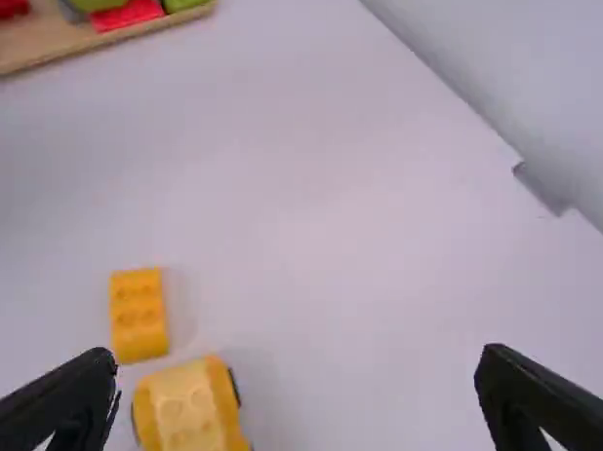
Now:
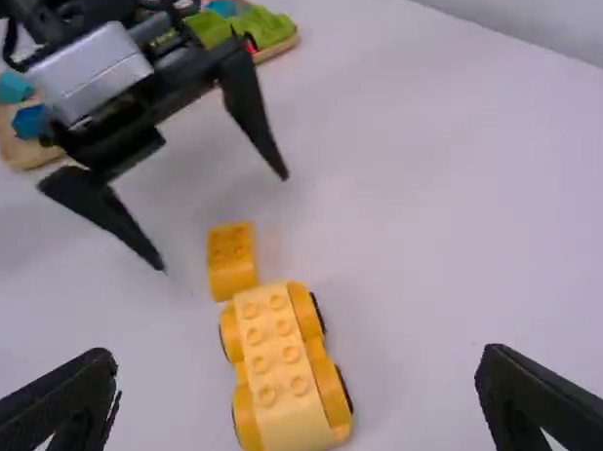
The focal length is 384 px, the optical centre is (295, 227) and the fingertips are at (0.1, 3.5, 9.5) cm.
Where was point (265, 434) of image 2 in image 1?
out of view
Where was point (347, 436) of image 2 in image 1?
out of view
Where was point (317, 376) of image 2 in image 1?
out of view
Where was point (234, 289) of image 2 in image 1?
[142, 354]
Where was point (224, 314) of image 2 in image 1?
[138, 393]
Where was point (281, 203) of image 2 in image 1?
[188, 236]
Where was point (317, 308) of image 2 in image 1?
[235, 388]
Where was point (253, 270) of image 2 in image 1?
[164, 334]
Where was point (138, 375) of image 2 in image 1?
out of view
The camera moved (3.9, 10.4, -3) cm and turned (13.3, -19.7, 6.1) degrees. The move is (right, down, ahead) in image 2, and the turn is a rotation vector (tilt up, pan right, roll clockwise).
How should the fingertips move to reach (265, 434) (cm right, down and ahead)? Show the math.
Match in image 1: out of view, so can't triangulate
Depth by eye ≈ 17.6 cm
Right of the camera = (x - centre x) · depth / focal length = (265 - 295) · 17.6 / 384 = -1.4 cm
Down from the camera = (y - centre y) · depth / focal length = (434 - 227) · 17.6 / 384 = 9.5 cm
Offset = (right, down, depth) - fingertips = (-1.4, 9.5, 17.6) - (0.1, 3.5, 9.5) = (-1.5, 6.0, 8.1) cm
Between the fingers? no
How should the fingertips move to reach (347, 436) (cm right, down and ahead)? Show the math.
Match in image 1: out of view, so can't triangulate
Depth by eye ≈ 18.7 cm
Right of the camera = (x - centre x) · depth / focal length = (347 - 295) · 18.7 / 384 = 2.5 cm
Down from the camera = (y - centre y) · depth / focal length = (436 - 227) · 18.7 / 384 = 10.2 cm
Offset = (right, down, depth) - fingertips = (2.5, 10.2, 18.7) - (0.1, 3.5, 9.5) = (2.4, 6.7, 9.2) cm
Between the fingers? no
